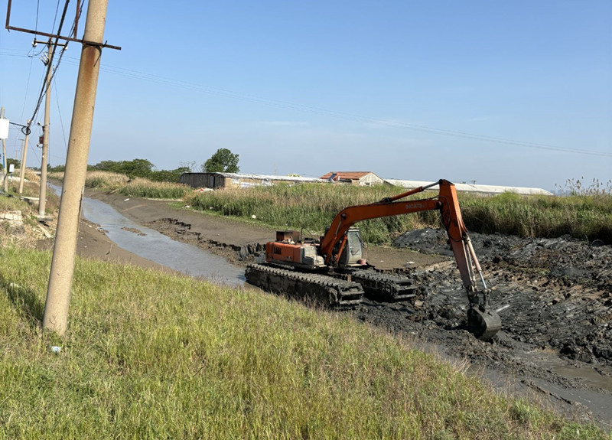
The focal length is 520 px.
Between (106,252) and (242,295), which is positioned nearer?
(242,295)

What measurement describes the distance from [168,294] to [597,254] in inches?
507

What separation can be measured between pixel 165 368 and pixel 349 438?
2.30 m

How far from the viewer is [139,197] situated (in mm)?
56344

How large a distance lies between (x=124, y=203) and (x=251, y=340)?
50764 millimetres

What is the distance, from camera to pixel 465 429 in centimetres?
493

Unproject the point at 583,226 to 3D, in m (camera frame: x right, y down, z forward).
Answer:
(9.75, 0.24, 18.42)

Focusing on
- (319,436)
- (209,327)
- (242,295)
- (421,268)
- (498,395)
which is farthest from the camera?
(421,268)

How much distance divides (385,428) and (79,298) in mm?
5780

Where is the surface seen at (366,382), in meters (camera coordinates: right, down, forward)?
(0.67, 1.80, 5.81)

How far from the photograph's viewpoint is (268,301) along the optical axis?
10156mm

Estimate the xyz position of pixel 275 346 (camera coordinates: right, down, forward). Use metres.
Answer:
(-0.40, 1.61, 6.70)

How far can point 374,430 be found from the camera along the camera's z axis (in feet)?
15.1

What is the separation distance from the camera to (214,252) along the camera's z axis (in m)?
23.2

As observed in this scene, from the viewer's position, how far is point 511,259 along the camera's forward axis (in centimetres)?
1728

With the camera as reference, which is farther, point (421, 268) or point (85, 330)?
point (421, 268)

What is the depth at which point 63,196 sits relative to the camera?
6348mm

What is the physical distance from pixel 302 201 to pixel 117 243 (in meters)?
10.5

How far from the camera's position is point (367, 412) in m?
4.93

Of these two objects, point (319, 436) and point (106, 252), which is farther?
point (106, 252)

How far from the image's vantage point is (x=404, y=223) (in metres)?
24.1

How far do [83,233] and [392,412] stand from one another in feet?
66.5

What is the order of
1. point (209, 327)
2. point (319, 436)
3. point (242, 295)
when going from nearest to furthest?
point (319, 436) < point (209, 327) < point (242, 295)
